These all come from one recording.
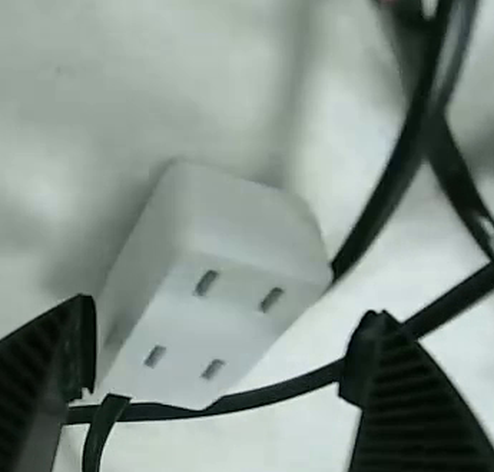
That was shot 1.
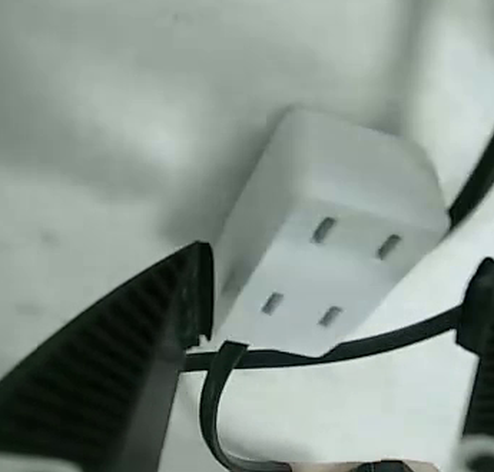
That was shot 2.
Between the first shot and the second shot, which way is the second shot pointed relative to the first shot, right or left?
left
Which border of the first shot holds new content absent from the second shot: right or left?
right
